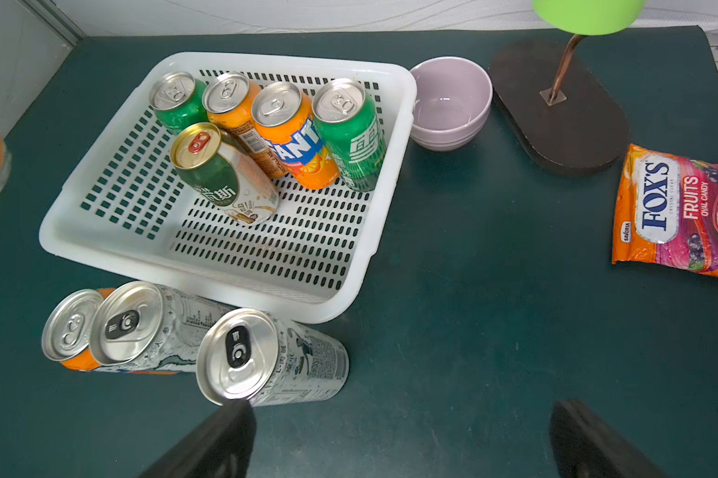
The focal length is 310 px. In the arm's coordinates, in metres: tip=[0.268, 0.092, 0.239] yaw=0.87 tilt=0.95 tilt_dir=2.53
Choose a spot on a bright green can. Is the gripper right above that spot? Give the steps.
Bright green can: pixel (345, 113)
Going straight down, the gripper lands at: (427, 417)
Offset right in the picture: about -0.065 m
Offset up in the picture: about 0.246 m
Picture right, in the arm's axes = (cos(yaw), sin(yaw)) = (cos(0.87), sin(0.87)) = (0.645, 0.764)
Picture up, in the arm's axes = (-sin(yaw), cos(yaw)) = (-0.764, 0.645)
Move = offset right * picture right + offset up * picture up = -0.065 * (0.645, 0.764) + 0.246 * (-0.764, 0.645) = (-0.230, 0.109) m
New position = tip + move = (0.268, 0.092) + (-0.230, 0.109) = (0.038, 0.201) m
Distance to move = sqrt((-0.230)^2 + 0.109^2) = 0.255 m
Lined up (within 0.02 m)? 0.255 >= 0.02, so no
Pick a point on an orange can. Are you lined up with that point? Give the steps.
Orange can: pixel (283, 105)
Going straight down, the gripper lands at: (427, 417)
Offset right in the picture: about -0.132 m
Offset up in the picture: about 0.265 m
Picture right, in the arm's axes = (cos(yaw), sin(yaw)) = (cos(0.87), sin(0.87)) = (0.645, 0.764)
Picture up, in the arm's axes = (-sin(yaw), cos(yaw)) = (-0.764, 0.645)
Move = offset right * picture right + offset up * picture up = -0.132 * (0.645, 0.764) + 0.265 * (-0.764, 0.645) = (-0.288, 0.070) m
New position = tip + move = (0.268, 0.092) + (-0.288, 0.070) = (-0.020, 0.162) m
Distance to move = sqrt((-0.288)^2 + 0.070^2) = 0.296 m
Lined up (within 0.02 m)? 0.296 >= 0.02, so no
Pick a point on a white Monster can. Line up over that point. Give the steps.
White Monster can: pixel (267, 360)
Going straight down, the gripper lands at: (427, 417)
Offset right in the picture: about -0.091 m
Offset up in the picture: about 0.029 m
Picture right, in the arm's axes = (cos(yaw), sin(yaw)) = (cos(0.87), sin(0.87)) = (0.645, 0.764)
Picture up, in the arm's axes = (-sin(yaw), cos(yaw)) = (-0.764, 0.645)
Move = offset right * picture right + offset up * picture up = -0.091 * (0.645, 0.764) + 0.029 * (-0.764, 0.645) = (-0.081, -0.051) m
New position = tip + move = (0.268, 0.092) + (-0.081, -0.051) = (0.187, 0.041) m
Distance to move = sqrt((-0.081)^2 + (-0.051)^2) = 0.096 m
Already lined up (within 0.02 m)? 0.096 >= 0.02, so no
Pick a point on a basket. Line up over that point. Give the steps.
Basket: pixel (129, 221)
Going straight down, the gripper lands at: (427, 417)
Offset right in the picture: about -0.347 m
Offset up in the picture: about 0.193 m
Picture right, in the arm's axes = (cos(yaw), sin(yaw)) = (cos(0.87), sin(0.87)) = (0.645, 0.764)
Picture up, in the arm's axes = (-sin(yaw), cos(yaw)) = (-0.764, 0.645)
Move = offset right * picture right + offset up * picture up = -0.347 * (0.645, 0.764) + 0.193 * (-0.764, 0.645) = (-0.371, -0.141) m
New position = tip + move = (0.268, 0.092) + (-0.371, -0.141) = (-0.103, -0.049) m
Distance to move = sqrt((-0.371)^2 + (-0.141)^2) = 0.397 m
Already lined up (within 0.02 m)? 0.397 >= 0.02, so no
